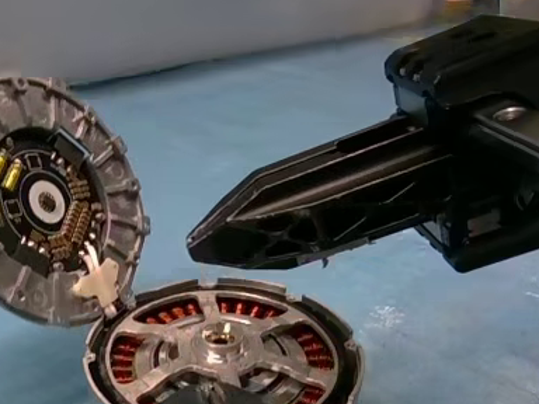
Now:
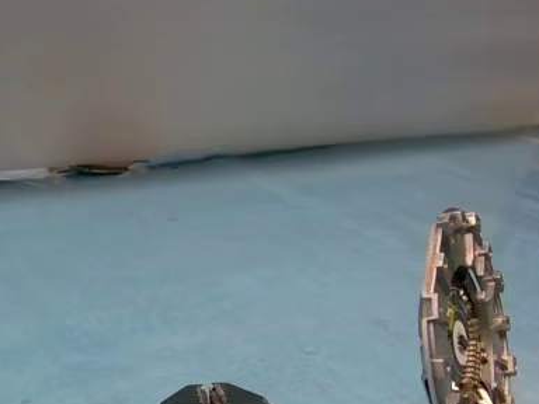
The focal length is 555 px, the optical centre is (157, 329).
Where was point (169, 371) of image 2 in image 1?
out of view
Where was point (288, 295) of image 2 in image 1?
hidden
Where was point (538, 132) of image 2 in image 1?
[408, 30]
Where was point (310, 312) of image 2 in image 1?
hidden
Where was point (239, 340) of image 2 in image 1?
out of view
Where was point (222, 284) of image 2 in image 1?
out of view
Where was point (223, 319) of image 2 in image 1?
out of view
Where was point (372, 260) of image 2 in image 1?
[170, 162]
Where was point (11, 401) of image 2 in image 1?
out of view
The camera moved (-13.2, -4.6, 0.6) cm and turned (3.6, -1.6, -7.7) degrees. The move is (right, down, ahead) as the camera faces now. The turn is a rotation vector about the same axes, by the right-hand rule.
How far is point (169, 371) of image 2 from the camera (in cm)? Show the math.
Same point in image 1: out of view, so can't triangulate
Estimated depth: about 29.5 cm
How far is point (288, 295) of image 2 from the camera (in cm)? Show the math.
Same point in image 1: hidden, so can't triangulate
Estimated depth: about 37.6 cm
